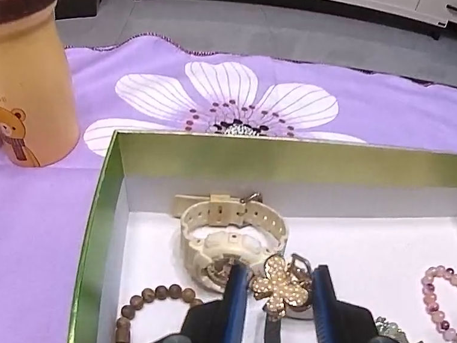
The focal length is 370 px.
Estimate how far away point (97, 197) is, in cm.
15.7
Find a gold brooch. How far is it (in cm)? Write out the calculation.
Pixel: (282, 287)
Edges: (255, 298), (299, 276)
Size in the image = √((299 − 255)² + (298 − 276)²) = 49 px
True size ≈ 1.7 cm
Depth = focal length × true size / size in the image = 370 × 1.7 / 49 = 12.8 cm
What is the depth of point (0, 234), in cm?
20.0
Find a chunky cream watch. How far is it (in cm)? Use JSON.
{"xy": [208, 257], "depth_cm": 19.0}
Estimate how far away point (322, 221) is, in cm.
26.7
